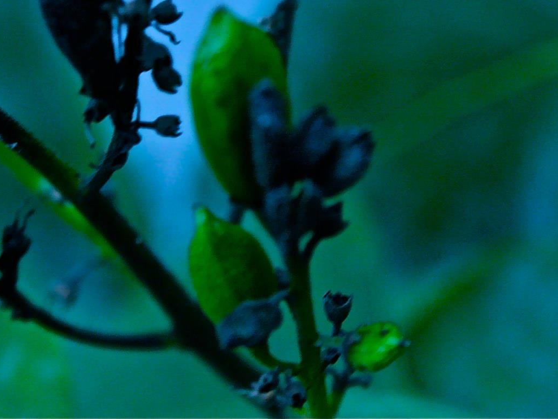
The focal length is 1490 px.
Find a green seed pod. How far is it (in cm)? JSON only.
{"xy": [230, 94], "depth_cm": 10.7}
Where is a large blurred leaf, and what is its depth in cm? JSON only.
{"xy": [464, 10], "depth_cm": 22.6}
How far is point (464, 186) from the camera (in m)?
0.22
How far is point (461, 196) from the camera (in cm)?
22.1
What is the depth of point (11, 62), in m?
0.22
